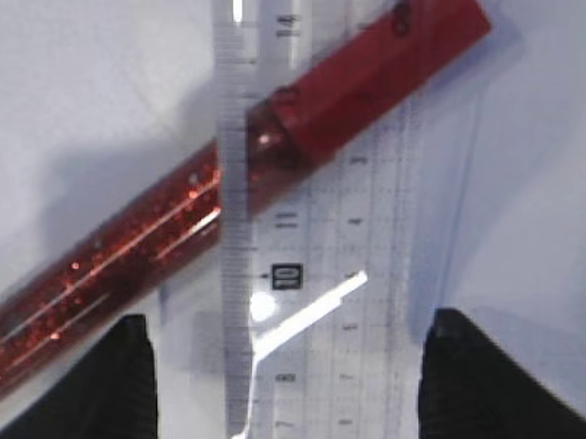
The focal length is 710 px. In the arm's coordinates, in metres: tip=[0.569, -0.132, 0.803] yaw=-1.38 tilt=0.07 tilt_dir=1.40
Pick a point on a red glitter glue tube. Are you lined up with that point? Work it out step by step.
Red glitter glue tube: pixel (312, 115)
Spot straight below the gripper: (284, 327)
Error right in the picture ≈ 0.004 m
Error up in the picture ≈ 0.038 m
Picture right, in the arm's axes = (cos(yaw), sin(yaw)) = (cos(-1.38), sin(-1.38)) = (0.190, -0.982)
Picture up, in the arm's axes = (-sin(yaw), cos(yaw)) = (0.982, 0.190)
Move = error right × picture right + error up × picture up = 0.004 × (0.190, -0.982) + 0.038 × (0.982, 0.190) = (0.038, 0.003) m
New position = tip + move = (0.569, -0.132) + (0.038, 0.003) = (0.607, -0.129) m
Length of the move = √(0.038² + 0.003²) = 0.038 m
Lined up (within 0.02 m)? 0.038 ≥ 0.02, so no
